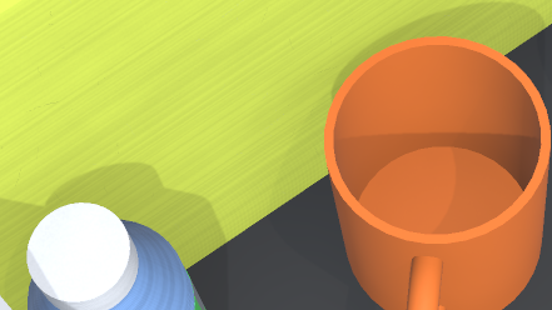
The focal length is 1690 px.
nearer the camera? point 253,56 or the mug seen at 438,174

point 253,56

how far away is point 274,78 from the camera in this shot

0.536 m

How far away does point 522,76 sit from the point where this was shot?

0.536 m

Please tell me the depth of point 174,240 as seen from the camera.

0.592 m

What is the depth value of point 135,156?

0.522 m

